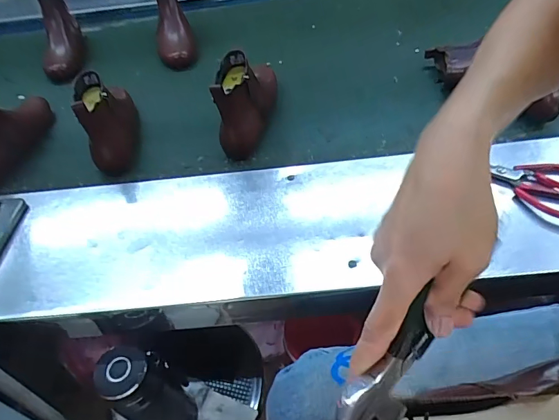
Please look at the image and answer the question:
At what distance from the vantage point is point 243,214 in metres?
0.600

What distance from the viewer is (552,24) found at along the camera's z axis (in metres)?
0.278

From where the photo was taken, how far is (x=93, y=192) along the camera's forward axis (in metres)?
0.651

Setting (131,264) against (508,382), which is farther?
(131,264)

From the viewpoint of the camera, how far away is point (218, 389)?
69.8 centimetres

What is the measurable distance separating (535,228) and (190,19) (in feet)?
3.041

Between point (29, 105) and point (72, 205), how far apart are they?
30.3 cm

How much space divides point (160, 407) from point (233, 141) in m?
0.428

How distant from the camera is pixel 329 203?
58.6cm

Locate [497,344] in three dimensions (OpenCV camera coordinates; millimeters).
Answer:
(214, 132, 404)

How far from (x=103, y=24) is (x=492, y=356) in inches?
47.97

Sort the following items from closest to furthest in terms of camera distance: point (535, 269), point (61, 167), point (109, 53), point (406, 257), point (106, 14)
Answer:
1. point (406, 257)
2. point (535, 269)
3. point (61, 167)
4. point (109, 53)
5. point (106, 14)

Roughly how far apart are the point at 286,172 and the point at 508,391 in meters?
0.424

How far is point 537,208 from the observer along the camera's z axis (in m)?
0.540

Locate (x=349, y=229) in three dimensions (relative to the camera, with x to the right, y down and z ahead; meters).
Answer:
(0.095, 0.026, 0.556)

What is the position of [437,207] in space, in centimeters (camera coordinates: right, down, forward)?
(9.0, -0.1, 23.4)

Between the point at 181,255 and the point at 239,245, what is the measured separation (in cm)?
7.9

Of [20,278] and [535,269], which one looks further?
[20,278]

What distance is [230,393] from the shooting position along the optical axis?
69.4 centimetres

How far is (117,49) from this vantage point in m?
1.046

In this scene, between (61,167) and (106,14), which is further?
(106,14)

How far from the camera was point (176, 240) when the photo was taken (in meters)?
0.572

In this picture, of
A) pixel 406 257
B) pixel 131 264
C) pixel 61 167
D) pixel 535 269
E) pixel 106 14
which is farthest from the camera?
pixel 106 14
